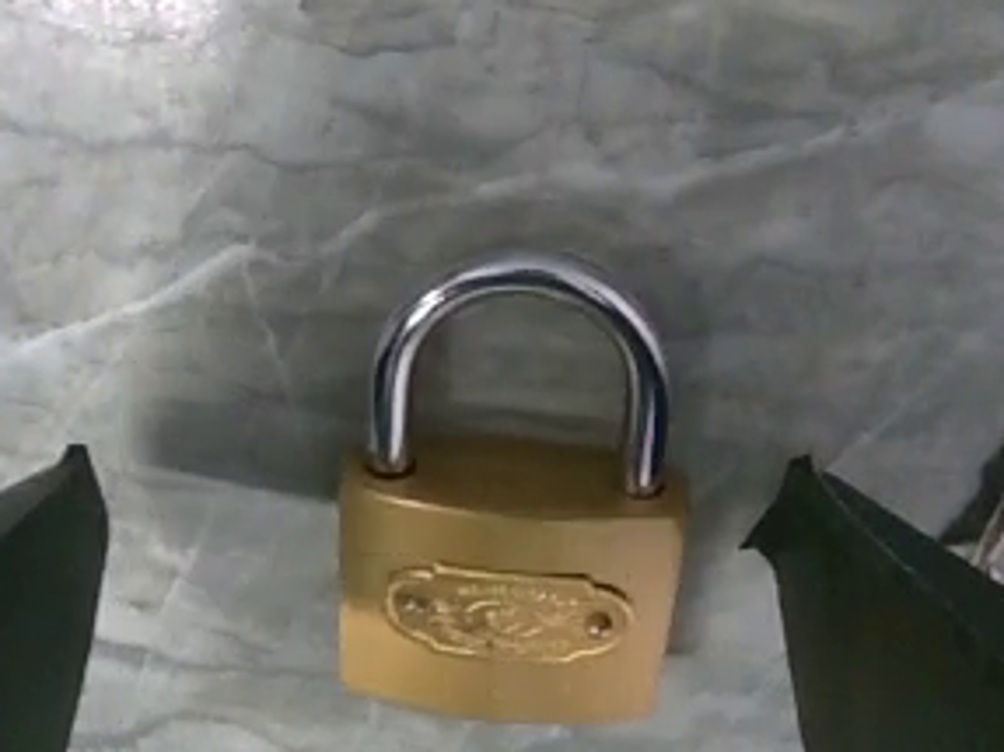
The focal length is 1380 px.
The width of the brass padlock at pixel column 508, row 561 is 3.6 cm.
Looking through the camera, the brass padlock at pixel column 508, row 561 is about 14.4 cm away.
